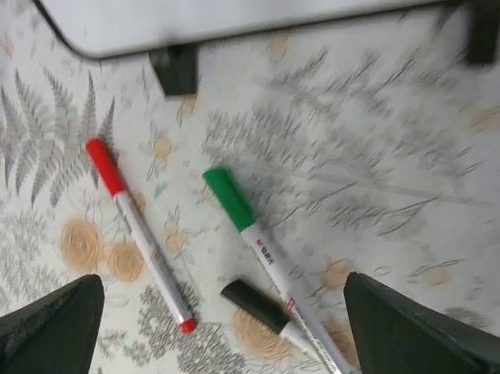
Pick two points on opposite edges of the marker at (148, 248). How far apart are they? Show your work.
Physical size: about 14.1 cm
Endpoints: (92, 139), (191, 331)
Apparent size = sqrt((191 - 92)^2 + (331 - 139)^2) = 216 px
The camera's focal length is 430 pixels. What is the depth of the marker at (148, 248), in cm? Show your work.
Depth = focal length * physical size / apparent size = 430 * 14.1 / 216 = 28.1 cm
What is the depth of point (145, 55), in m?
0.268
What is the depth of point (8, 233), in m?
0.341
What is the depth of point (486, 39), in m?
0.172
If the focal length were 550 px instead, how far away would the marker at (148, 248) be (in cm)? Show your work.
Depth = focal length * physical size / apparent size = 550 * 14.1 / 216 = 35.9 cm
